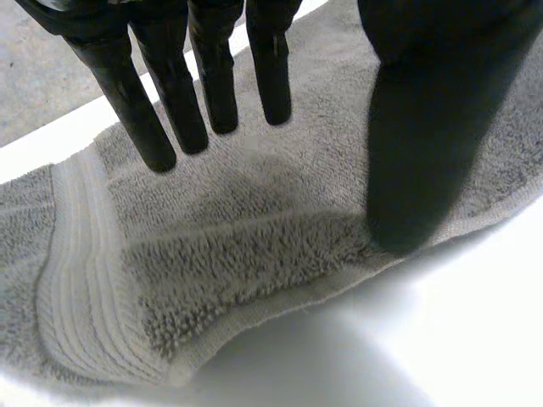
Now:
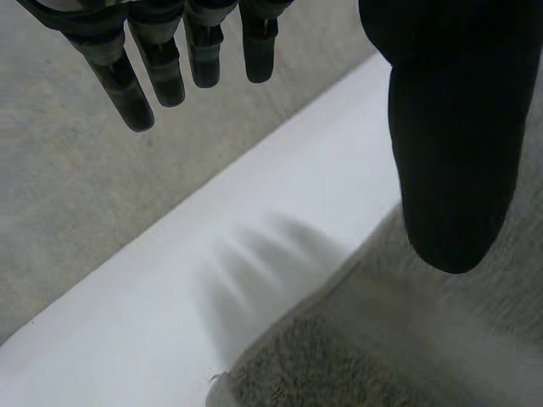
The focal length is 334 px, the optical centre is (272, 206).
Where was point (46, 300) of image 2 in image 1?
out of view
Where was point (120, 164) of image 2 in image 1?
out of view
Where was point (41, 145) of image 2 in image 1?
out of view
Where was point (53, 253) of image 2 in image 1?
out of view
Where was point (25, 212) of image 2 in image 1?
out of view
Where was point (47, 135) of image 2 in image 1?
out of view
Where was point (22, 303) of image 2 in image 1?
out of view
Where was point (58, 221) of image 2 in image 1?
out of view
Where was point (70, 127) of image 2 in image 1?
out of view
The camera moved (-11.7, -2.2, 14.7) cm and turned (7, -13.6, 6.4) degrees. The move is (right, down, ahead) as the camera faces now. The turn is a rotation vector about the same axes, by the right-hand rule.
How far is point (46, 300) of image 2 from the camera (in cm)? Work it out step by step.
Match in image 1: out of view, so can't triangulate
Depth by eye ~ 47.5 cm
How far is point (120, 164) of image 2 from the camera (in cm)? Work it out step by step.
Match in image 1: out of view, so can't triangulate
Depth by eye ~ 48.3 cm
